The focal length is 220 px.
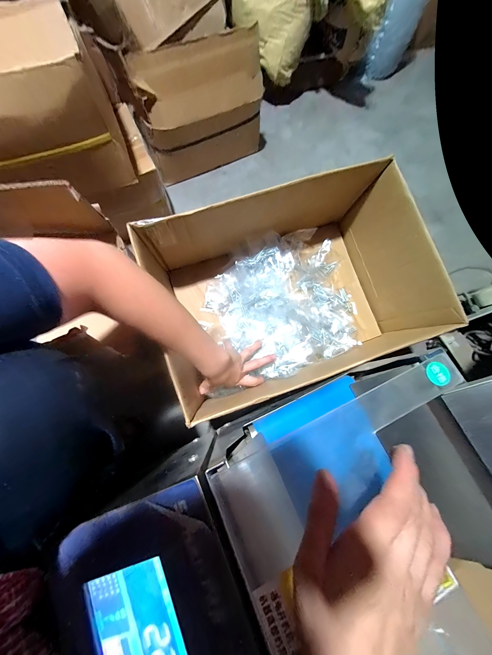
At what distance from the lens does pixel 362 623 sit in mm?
141

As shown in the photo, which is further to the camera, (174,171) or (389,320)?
(174,171)

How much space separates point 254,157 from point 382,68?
80.4 cm

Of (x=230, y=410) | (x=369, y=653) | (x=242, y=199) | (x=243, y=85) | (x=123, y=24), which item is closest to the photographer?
(x=369, y=653)

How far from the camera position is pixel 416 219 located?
1.471 feet

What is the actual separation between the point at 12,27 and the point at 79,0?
243 millimetres

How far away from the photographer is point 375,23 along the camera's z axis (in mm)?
691

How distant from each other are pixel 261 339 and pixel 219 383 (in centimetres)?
17.1

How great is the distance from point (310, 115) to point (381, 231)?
0.706m

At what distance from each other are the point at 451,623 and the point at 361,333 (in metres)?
0.500

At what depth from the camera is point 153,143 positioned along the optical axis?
2.080 ft

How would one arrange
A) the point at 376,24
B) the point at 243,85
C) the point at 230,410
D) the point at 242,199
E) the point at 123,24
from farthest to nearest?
the point at 376,24 → the point at 243,85 → the point at 123,24 → the point at 242,199 → the point at 230,410

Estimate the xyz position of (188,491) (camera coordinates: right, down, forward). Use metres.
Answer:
(-0.052, 0.148, 0.196)

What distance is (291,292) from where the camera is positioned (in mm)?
602

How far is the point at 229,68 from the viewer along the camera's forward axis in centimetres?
56.9

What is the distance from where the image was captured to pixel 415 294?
0.496 meters

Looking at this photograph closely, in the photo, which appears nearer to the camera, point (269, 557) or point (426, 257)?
point (269, 557)

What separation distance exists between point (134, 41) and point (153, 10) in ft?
0.243

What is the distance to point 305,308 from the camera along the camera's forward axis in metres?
0.599

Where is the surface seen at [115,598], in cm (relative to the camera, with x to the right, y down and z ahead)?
(-12.2, 25.3, 20.3)

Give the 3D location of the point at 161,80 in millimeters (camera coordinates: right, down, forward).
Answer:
(-205, -603, 531)

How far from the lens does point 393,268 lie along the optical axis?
21.14 inches

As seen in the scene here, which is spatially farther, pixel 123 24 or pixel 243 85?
pixel 243 85
